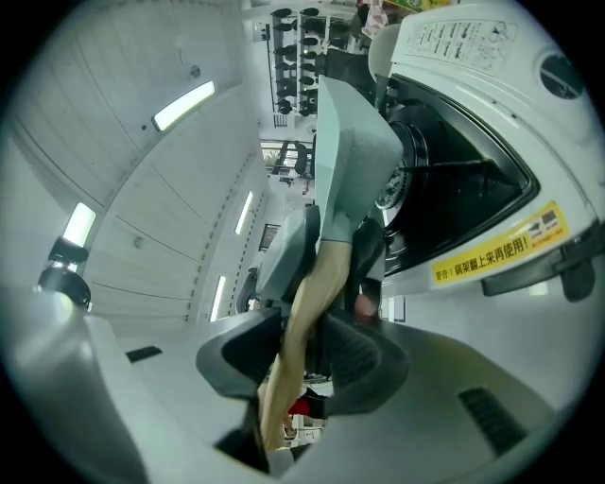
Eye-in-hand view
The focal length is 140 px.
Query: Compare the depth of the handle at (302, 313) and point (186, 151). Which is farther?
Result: Point (186, 151), I'd say.
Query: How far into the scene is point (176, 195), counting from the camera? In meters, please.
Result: Point (176, 195) sits about 1.572 m away.
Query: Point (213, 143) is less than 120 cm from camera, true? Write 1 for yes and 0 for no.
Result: 0
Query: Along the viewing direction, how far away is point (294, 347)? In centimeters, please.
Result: It's roughly 7.3 cm from the lens.
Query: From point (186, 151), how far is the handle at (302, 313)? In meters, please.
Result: About 2.591 m.
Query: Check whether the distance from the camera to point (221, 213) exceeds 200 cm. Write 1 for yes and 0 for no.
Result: 1
